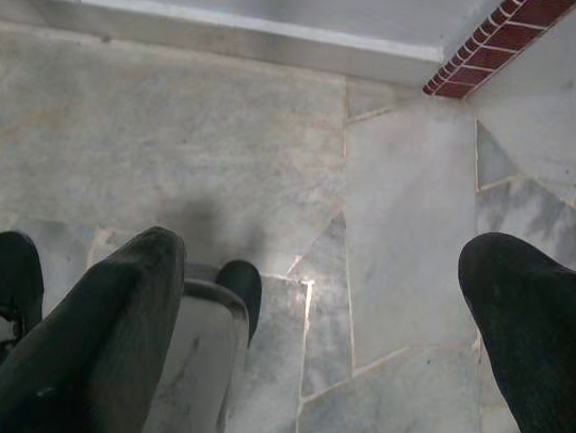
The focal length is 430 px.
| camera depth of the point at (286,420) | 622 mm |
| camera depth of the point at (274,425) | 620 mm |
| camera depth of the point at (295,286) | 644 mm |
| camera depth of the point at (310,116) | 673 mm |
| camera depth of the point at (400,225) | 665 mm |
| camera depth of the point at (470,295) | 97 mm |
